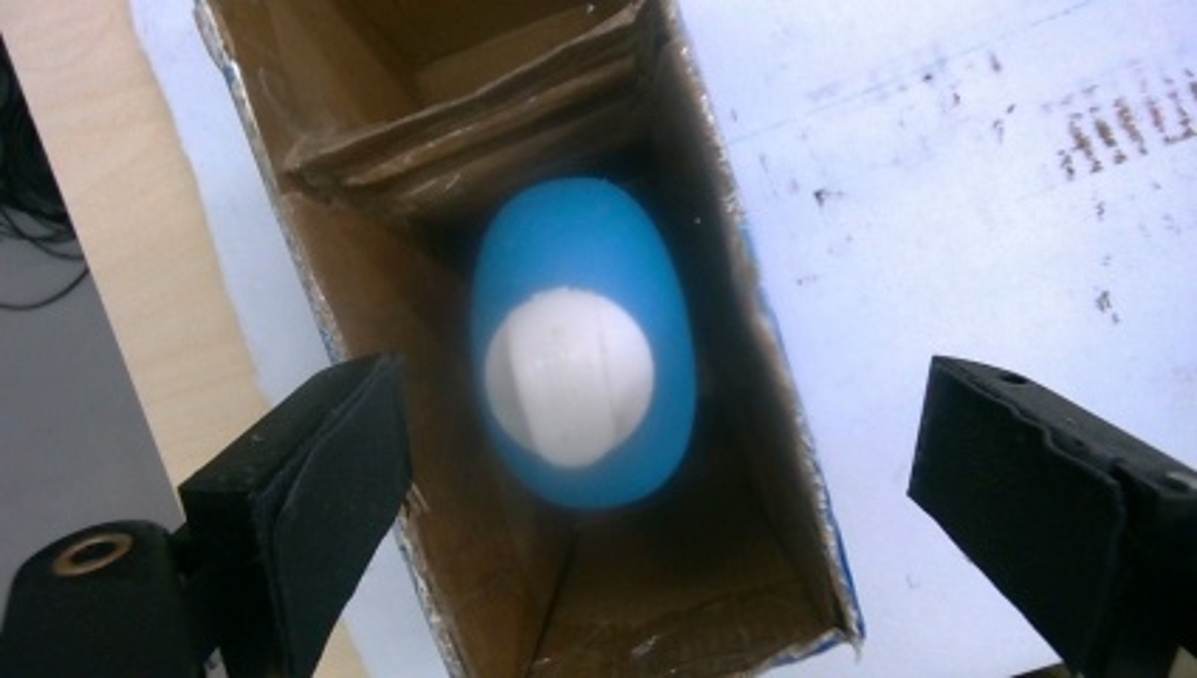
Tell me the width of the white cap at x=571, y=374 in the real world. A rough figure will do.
3 cm
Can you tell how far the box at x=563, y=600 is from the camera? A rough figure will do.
23 cm
